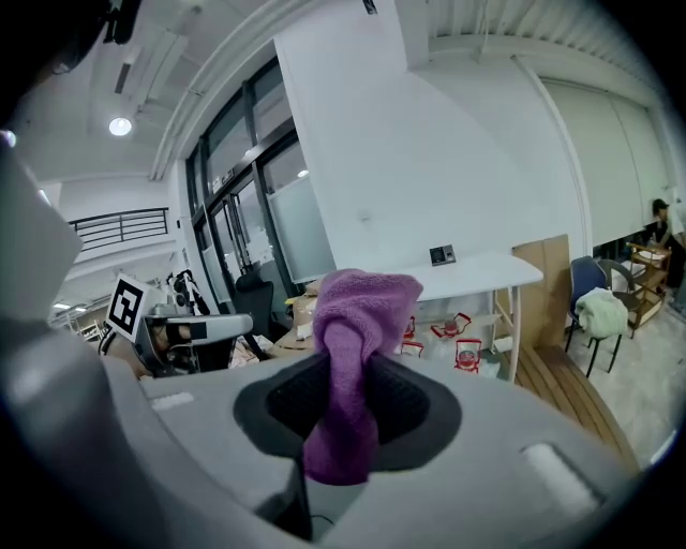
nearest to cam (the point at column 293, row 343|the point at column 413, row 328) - The point at column 413, row 328.
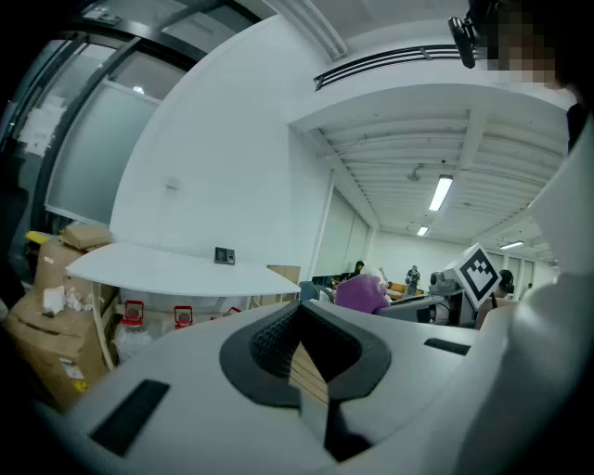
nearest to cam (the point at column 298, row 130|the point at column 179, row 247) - The point at column 179, row 247.
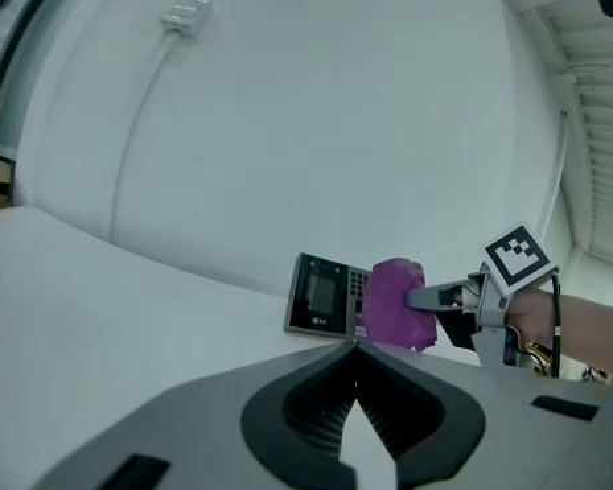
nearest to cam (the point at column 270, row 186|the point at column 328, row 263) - The point at column 328, row 263.
